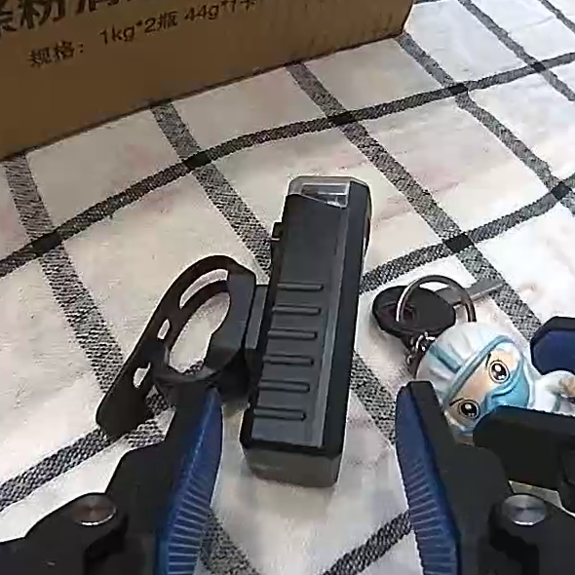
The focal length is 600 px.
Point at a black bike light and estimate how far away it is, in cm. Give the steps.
Pixel: (303, 336)
Opposite edges: (259, 322), (354, 334)
Size in the image = √((354 - 259)² + (334 - 322)²) = 96 px
Actual size ≈ 2.0 cm
Distance = focal length × actual size / size in the image = 600 × 2.0 / 96 = 12.5 cm
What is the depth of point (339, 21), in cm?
20.7
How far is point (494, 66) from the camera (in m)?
0.23
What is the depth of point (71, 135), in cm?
17.7
